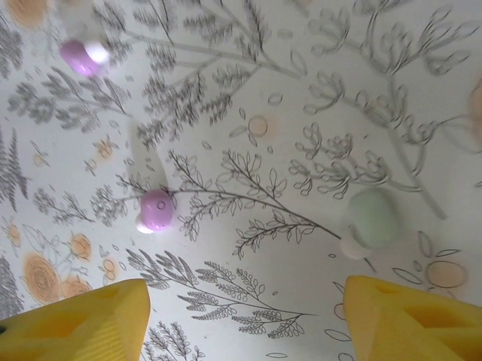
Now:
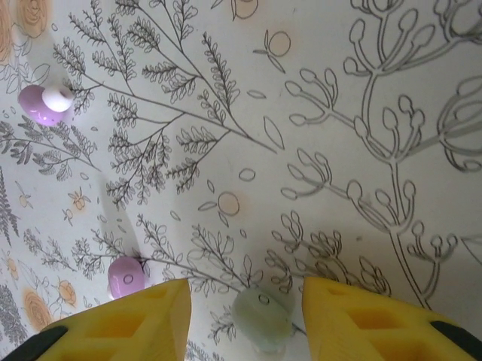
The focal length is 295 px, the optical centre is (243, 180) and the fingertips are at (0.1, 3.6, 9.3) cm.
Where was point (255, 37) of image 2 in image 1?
out of view
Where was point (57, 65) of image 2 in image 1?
[94, 24]
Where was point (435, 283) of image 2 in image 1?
[422, 161]
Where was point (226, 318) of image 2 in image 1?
[251, 231]
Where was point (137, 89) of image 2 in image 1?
[176, 38]
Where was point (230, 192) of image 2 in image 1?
[259, 116]
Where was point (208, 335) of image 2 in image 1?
[233, 252]
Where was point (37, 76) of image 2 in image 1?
[70, 36]
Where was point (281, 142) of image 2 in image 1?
[304, 69]
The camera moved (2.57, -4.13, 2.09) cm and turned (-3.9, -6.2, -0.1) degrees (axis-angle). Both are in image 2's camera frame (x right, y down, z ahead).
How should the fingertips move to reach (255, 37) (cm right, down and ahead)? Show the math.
Match in image 1: out of view, so can't triangulate
Estimated depth ≈ 8.8 cm
Right of the camera = (x - centre x) * depth / focal length = (255 - 243) * 8.8 / 295 = 0.4 cm
Down from the camera = (y - centre y) * depth / focal length = (37 - 180) * 8.8 / 295 = -4.3 cm
Offset = (right, down, depth) - fingertips = (0.4, -4.3, 8.8) - (0.1, 3.6, 9.3) = (0.3, -7.9, -0.5) cm
Between the fingers? no
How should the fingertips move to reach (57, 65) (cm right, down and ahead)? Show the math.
Match in image 1: (94, 24)
Lens distortion: small
Corrected for the turn = (94, 24) rotated by (3.9, 6.2, 0.1) degrees = (128, 5)
Disparity in x = 128 - 57 = 71 px
Pixels from centre = 128 - 243 = -115 px
Depth = (focal length * move right - pixels from centre * move ahead) / disparity = (295 * 2.57 - (-115) * 2.09) / 71 = (758.15 - (-240.35)) / 71 = 998.5 / 71 = 14.1 cm
Right of the camera ≈ -9.0 cm
Down from the camera ≈ -5.6 cm
Offset = (right, down, depth) - fingertips = (-9.0, -5.6, 14.1) - (0.1, 3.6, 9.3) = (-9.1, -9.2, 4.8) cm
Between the fingers? no
